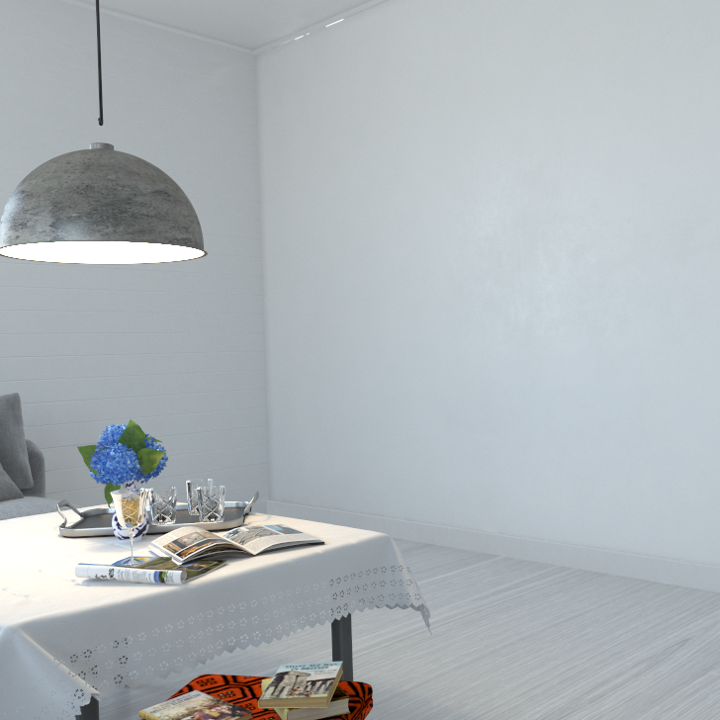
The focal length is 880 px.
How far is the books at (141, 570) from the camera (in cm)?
226.1
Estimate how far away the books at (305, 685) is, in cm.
176.3
